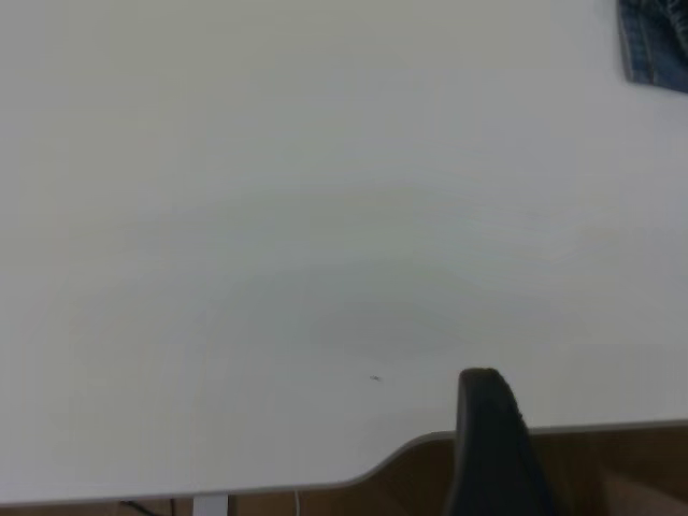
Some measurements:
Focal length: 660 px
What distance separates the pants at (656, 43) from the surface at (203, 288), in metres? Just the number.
0.365
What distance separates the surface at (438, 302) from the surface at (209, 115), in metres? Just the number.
0.231
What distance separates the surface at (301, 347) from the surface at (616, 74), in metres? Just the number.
0.314
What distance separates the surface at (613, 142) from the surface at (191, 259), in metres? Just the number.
0.303
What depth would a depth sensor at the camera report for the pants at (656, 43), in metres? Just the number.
0.480
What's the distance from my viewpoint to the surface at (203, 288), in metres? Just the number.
0.432
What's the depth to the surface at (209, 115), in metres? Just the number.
0.504
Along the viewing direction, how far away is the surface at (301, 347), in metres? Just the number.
0.405
